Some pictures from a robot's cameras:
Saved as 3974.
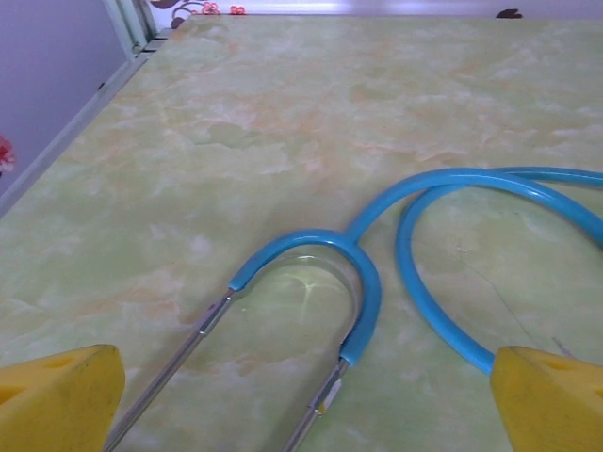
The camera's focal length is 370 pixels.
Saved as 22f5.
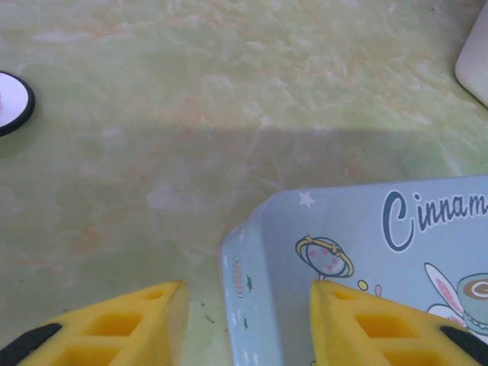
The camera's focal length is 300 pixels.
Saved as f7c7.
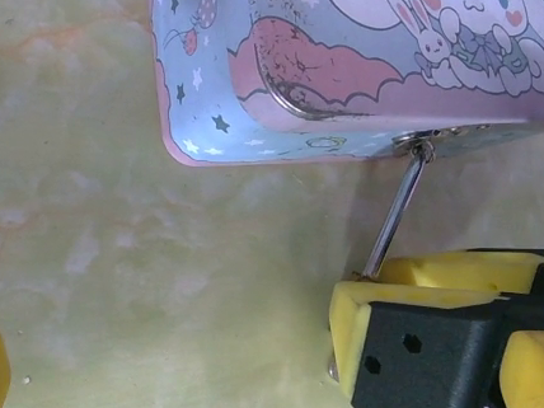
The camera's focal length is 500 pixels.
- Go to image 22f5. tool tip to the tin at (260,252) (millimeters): 9
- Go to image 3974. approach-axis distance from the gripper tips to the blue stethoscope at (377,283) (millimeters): 71
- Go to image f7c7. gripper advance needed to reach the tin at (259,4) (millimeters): 57
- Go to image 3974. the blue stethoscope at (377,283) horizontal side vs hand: right
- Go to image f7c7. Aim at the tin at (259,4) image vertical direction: up
